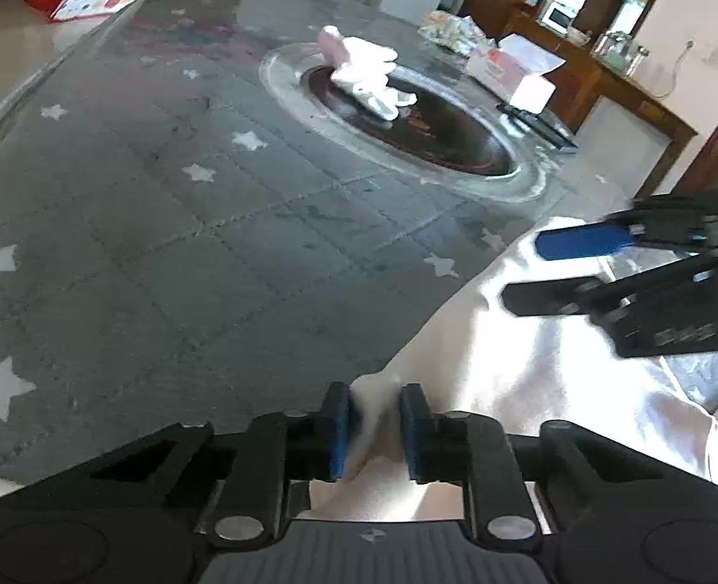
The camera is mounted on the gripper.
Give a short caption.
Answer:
A black gripper pinches pale fabric over a grey table covering patterned with stars.
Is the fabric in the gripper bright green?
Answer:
No, the fabric in the gripper is cream or white.
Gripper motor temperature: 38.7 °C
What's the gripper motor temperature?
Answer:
38.7 °C
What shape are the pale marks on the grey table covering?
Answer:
Stars
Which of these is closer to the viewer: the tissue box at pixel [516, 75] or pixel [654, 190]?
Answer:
The tissue box at pixel [516, 75].
